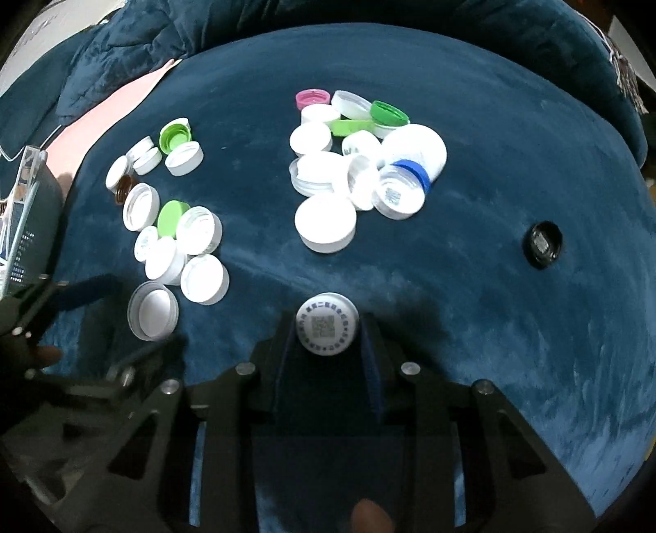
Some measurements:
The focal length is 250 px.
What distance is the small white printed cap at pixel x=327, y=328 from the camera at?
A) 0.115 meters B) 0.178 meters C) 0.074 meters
A
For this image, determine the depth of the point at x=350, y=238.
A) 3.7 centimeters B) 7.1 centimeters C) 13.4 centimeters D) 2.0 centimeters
C
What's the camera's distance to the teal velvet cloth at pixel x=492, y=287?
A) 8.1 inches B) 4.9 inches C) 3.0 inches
B
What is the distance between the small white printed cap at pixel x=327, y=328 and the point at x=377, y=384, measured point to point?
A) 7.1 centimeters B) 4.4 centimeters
B
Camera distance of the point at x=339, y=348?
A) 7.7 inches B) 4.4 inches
B
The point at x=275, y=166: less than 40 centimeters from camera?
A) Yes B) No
A
